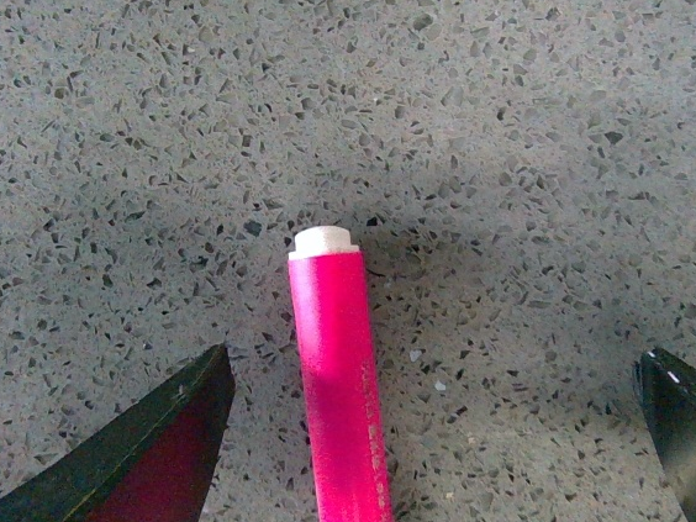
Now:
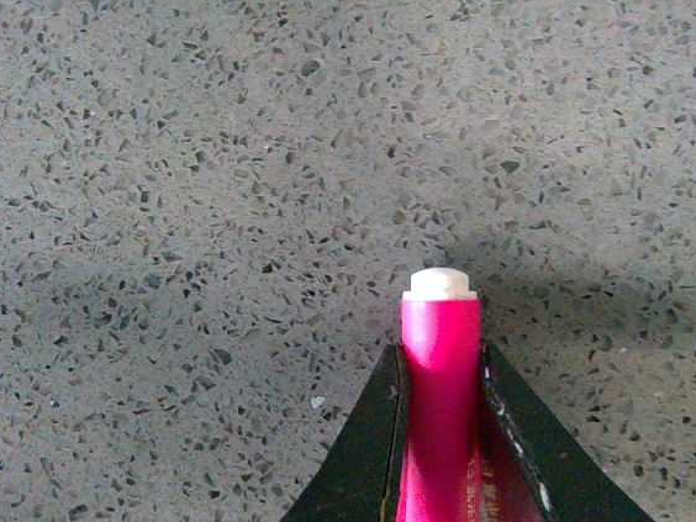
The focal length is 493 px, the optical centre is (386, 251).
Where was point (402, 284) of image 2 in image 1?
[505, 245]
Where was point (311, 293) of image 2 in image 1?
[415, 248]
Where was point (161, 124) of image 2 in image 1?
[265, 66]
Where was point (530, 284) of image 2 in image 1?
[625, 252]
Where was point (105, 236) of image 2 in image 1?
[203, 178]
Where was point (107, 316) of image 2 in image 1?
[204, 260]
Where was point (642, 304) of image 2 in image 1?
out of view
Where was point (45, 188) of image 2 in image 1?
[139, 124]
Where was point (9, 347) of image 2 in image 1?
[99, 286]
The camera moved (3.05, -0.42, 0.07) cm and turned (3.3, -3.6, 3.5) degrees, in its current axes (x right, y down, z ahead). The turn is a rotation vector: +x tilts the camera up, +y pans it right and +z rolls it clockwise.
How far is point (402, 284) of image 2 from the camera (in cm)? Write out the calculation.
In image 1: (505, 245)
Lens distortion: small
Without the rotation = (505, 245) rotated by (-3.3, 3.6, -3.5) degrees = (539, 265)
Shift in x = 539 - 402 = 137 px
Pixels from centre = 539 - 386 = 153 px
Depth = (focal length · move right - pixels from centre · move ahead) / shift = (493 · 3.05 - 153 · 0.07) / 137 = (1503.65 - 10.71) / 137 = 1492.94 / 137 = 10.9 cm
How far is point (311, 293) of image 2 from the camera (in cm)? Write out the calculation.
In image 1: (415, 248)
Lens distortion: small
Without the rotation = (415, 248) rotated by (-3.3, 3.6, -3.5) degrees = (447, 274)
Shift in x = 447 - 311 = 136 px
Pixels from centre = 447 - 386 = 61 px
Depth = (focal length · move right - pixels from centre · move ahead) / shift = (493 · 3.05 - 61 · 0.07) / 136 = (1503.65 - 4.27) / 136 = 1499.38 / 136 = 11.0 cm
